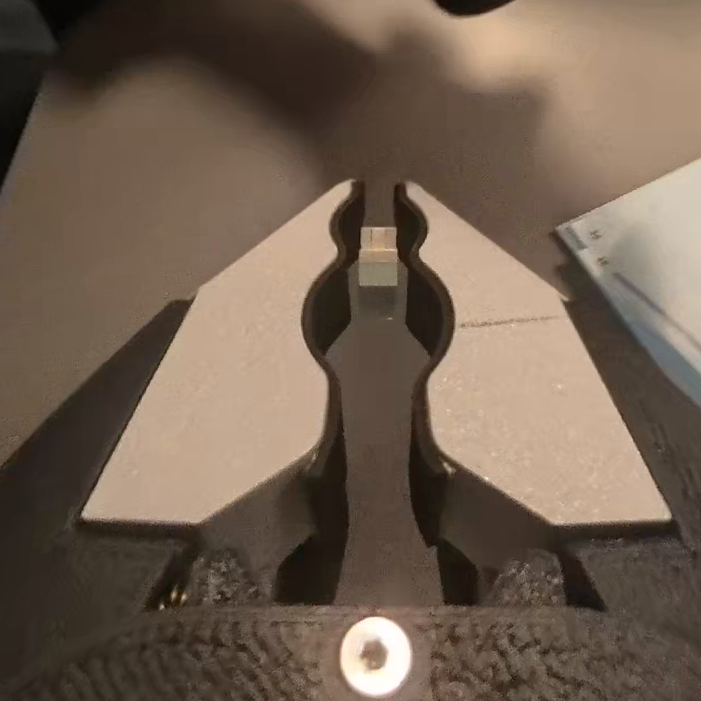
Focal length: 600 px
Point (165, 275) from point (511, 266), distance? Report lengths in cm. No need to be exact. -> about 14 cm
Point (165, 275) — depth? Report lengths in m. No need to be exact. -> about 0.21 m
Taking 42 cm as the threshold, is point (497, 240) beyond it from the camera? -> no
